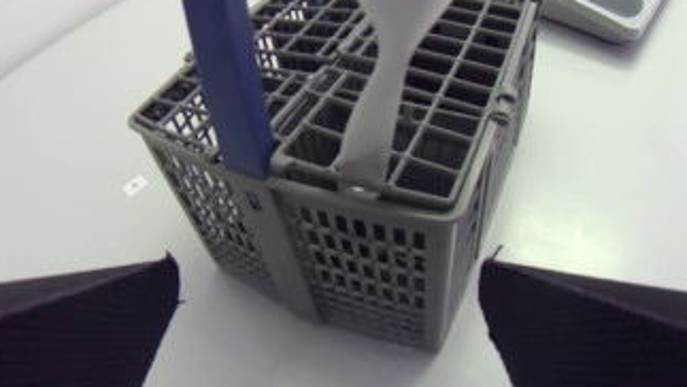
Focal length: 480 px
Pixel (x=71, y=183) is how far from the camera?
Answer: It's about 0.355 m away.
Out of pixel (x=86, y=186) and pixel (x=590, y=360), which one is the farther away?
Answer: Pixel (x=86, y=186) is the farther one.
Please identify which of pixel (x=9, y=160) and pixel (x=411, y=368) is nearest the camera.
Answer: Pixel (x=411, y=368) is nearer the lens.
